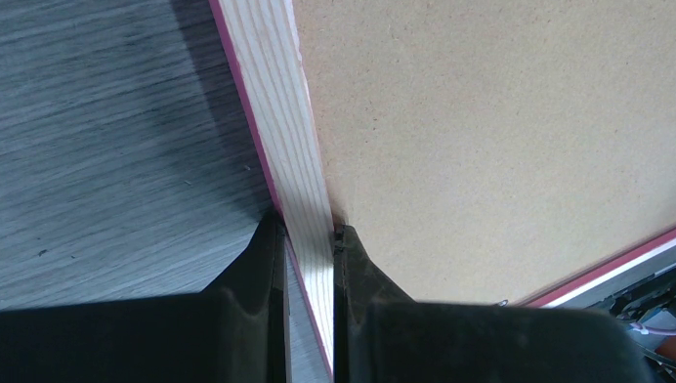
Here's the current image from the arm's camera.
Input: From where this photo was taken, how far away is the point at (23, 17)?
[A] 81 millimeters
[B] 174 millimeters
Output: A
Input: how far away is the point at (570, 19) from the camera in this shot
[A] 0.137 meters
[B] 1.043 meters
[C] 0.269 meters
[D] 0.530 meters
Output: A
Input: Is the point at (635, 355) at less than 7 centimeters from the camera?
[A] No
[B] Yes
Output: B
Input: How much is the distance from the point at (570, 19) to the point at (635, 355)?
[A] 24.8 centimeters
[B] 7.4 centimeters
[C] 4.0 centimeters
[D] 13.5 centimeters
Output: D
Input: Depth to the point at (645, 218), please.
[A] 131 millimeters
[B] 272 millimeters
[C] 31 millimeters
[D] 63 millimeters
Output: B
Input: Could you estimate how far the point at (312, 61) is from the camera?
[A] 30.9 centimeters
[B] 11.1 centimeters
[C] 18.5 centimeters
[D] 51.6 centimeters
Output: B
